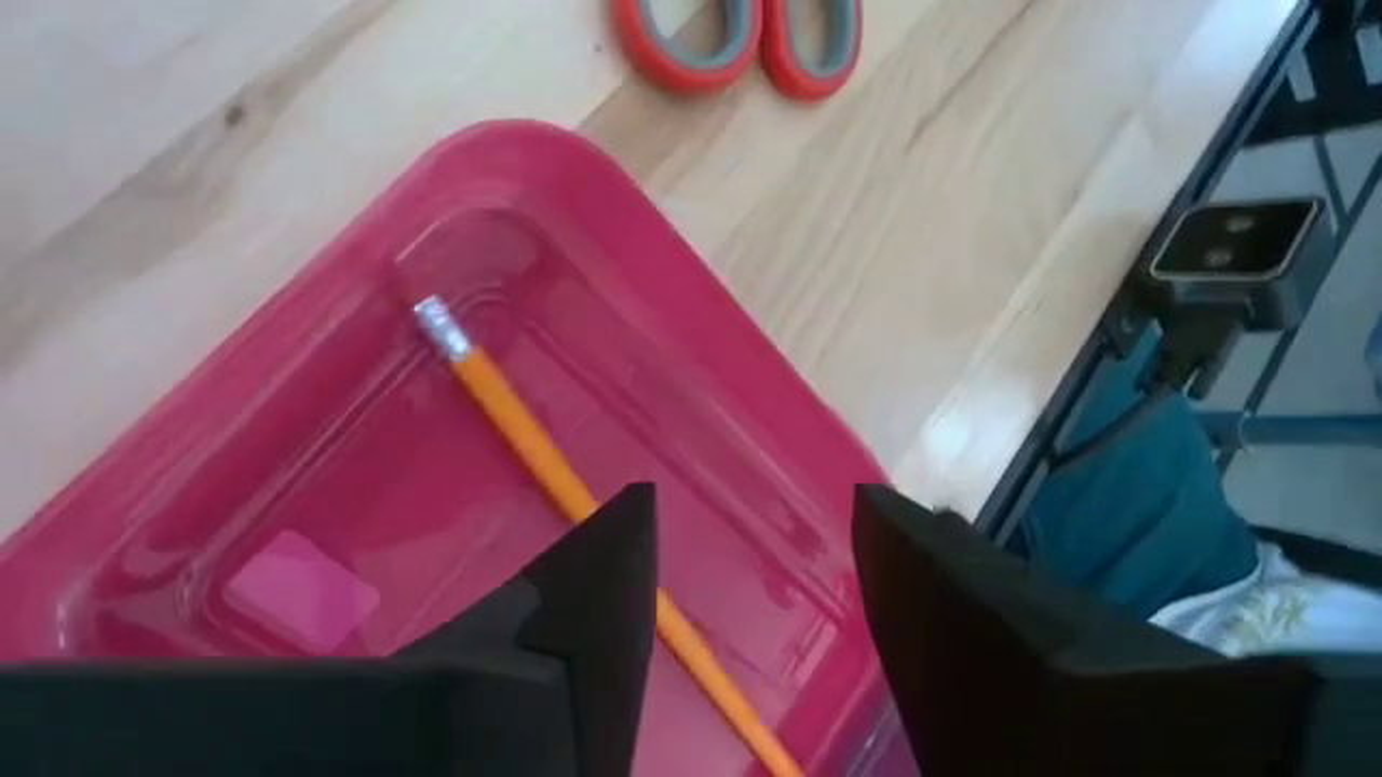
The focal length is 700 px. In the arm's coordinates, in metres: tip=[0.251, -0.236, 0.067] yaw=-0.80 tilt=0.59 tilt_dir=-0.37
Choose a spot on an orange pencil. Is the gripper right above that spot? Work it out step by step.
Orange pencil: at (471, 365)
Where the gripper would land: (582, 443)
Error right in the picture: about -0.026 m
Error up in the picture: about 0.020 m
Picture right, in the arm's axes = (cos(yaw), sin(yaw)) = (cos(-0.80), sin(-0.80)) = (0.697, -0.717)
Picture up, in the arm's axes = (-sin(yaw), cos(yaw)) = (0.717, 0.697)
Move = error right * picture right + error up * picture up = -0.026 * (0.697, -0.717) + 0.020 * (0.717, 0.697) = (-0.004, 0.033) m
Target = tip + move = (0.251, -0.236) + (-0.004, 0.033) = (0.247, -0.203) m
Distance to move = sqrt((-0.004)^2 + 0.033^2) = 0.033 m
Lined up (within 0.02 m)? 0.033 >= 0.02, so no
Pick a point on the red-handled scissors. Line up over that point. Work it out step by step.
Red-handled scissors: at (702, 78)
Where the gripper would land: (582, 443)
Error right in the picture: about 0.030 m
Error up in the picture: about 0.090 m
Picture right, in the arm's axes = (cos(yaw), sin(yaw)) = (cos(-0.80), sin(-0.80)) = (0.697, -0.717)
Picture up, in the arm's axes = (-sin(yaw), cos(yaw)) = (0.717, 0.697)
Move = error right * picture right + error up * picture up = 0.030 * (0.697, -0.717) + 0.090 * (0.717, 0.697) = (0.085, 0.041) m
Target = tip + move = (0.251, -0.236) + (0.085, 0.041) = (0.336, -0.195) m
Distance to move = sqrt(0.085^2 + 0.041^2) = 0.094 m
Already lined up (within 0.02 m)? 0.094 >= 0.02, so no
